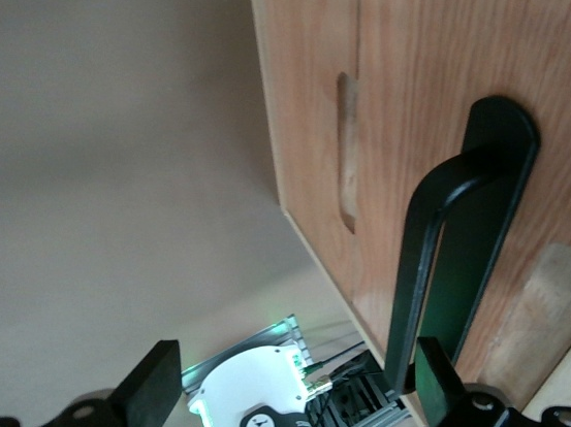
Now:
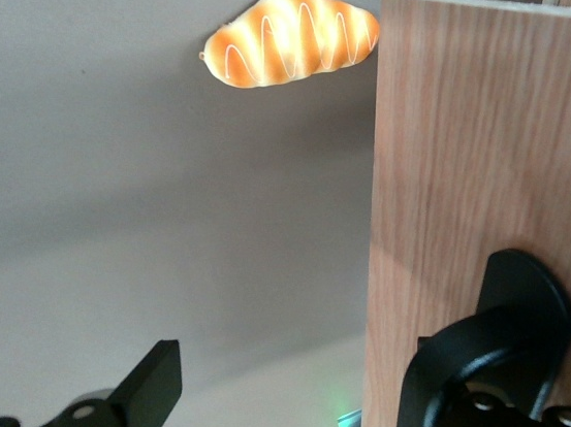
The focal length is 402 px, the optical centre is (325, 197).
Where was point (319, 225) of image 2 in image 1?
[26, 214]
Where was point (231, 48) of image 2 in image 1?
out of view
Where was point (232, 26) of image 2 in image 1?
out of view
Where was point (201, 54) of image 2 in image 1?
out of view
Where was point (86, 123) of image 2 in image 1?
out of view
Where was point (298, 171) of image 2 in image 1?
out of view
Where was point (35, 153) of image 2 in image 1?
out of view
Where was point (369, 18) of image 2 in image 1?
out of view
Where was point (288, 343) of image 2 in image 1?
[61, 331]
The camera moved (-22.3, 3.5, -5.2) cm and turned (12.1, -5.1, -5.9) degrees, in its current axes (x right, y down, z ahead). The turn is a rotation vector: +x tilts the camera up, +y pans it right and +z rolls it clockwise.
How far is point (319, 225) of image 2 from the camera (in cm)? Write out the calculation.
Same point in image 1: (26, 214)
Lens distortion: small
Corrected for the turn = (26, 214) rotated by (-12.1, 5.1, 5.9) degrees = (68, 269)
Shift in x = 68 - 319 = -251 px
Pixels from centre = 68 - 325 = -257 px
Depth = (focal length * move right - pixels from centre * move ahead) / shift = (402 * (-22.3) - (-257) * (-5.2)) / (-251) = (-8964.6 - 1336.4) / (-251) = -10301 / (-251) = 41.0 cm
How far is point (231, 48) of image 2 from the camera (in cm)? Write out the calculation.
Same point in image 1: out of view, so can't triangulate
Depth ~ 27.3 cm
